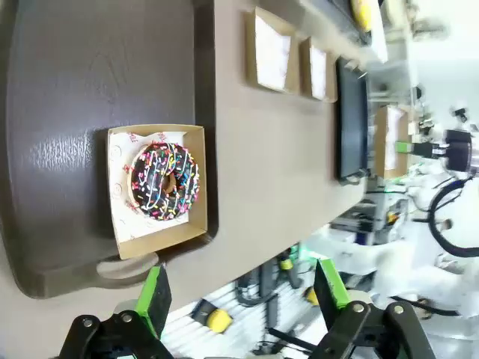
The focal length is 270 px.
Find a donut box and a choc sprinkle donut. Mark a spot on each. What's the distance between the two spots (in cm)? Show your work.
Donut box: at (140, 235), depth ≈ 31.6 cm
Choc sprinkle donut: at (159, 161), depth ≈ 29.2 cm
Gap across the image ≈ 9.5 cm
Depth gap = 31.6 - 29.2 = 2.4 cm
Straight-line distance = √(gap across the image² + depth gap²) = √(9.5² + 2.4²) = 9.8 cm
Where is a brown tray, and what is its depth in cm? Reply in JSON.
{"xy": [92, 66], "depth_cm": 25.4}
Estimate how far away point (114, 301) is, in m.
0.301
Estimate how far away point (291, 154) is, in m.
0.571
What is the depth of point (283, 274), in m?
0.890
